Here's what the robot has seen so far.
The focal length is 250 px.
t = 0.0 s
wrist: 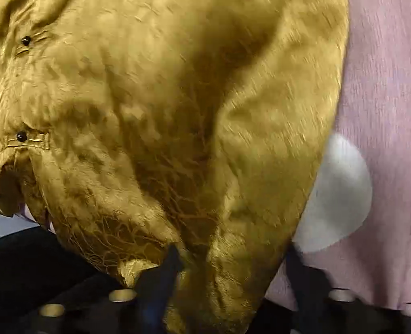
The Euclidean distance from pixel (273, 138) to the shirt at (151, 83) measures 7.0 centimetres.
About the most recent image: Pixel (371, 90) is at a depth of 11.8 centimetres.
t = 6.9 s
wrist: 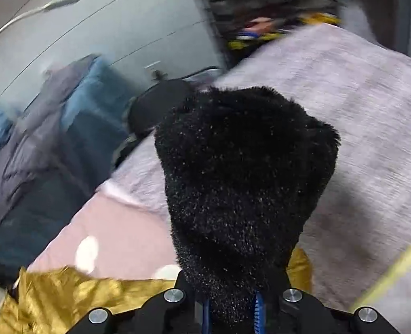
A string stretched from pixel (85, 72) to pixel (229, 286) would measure 108.0 centimetres.
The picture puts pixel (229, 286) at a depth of 7.4 centimetres.
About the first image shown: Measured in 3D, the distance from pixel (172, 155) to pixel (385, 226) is 14.4 centimetres.
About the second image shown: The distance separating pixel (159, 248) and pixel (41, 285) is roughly 27.3 centimetres.
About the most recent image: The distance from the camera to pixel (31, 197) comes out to 74.9 centimetres.
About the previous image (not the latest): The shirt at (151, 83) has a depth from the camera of 12.4 centimetres.
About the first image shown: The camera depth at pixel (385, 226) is 13.0 centimetres.
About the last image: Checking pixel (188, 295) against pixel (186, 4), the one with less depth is pixel (188, 295).
